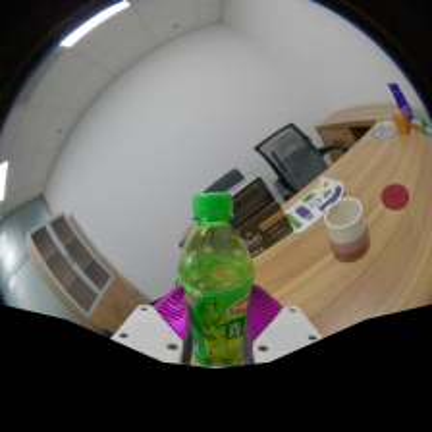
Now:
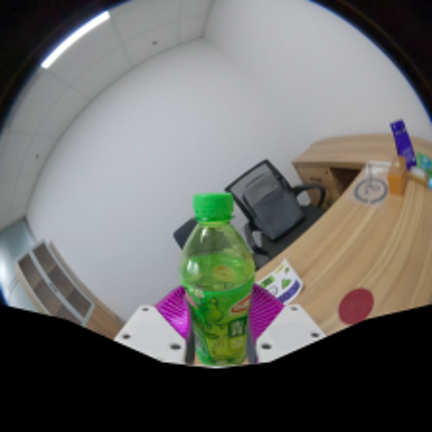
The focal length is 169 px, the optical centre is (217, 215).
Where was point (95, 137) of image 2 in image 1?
[122, 108]
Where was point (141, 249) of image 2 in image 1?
[168, 213]
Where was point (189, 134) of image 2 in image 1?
[217, 102]
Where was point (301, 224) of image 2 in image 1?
hidden
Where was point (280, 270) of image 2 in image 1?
[320, 187]
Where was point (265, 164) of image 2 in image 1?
[290, 127]
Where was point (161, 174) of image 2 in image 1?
[190, 138]
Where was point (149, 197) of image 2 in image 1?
[178, 160]
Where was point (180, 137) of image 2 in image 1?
[208, 105]
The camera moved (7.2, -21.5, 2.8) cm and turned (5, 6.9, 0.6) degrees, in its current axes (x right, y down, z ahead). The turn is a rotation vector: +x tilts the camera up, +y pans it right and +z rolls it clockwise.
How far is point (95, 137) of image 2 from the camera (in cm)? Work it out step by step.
Match in image 1: (122, 108)
Lens distortion: too large to triangulate
Depth by eye: about 121.8 cm
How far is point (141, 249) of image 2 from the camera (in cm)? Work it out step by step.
Match in image 1: (168, 213)
Lens distortion: too large to triangulate
Depth by eye: about 158.4 cm
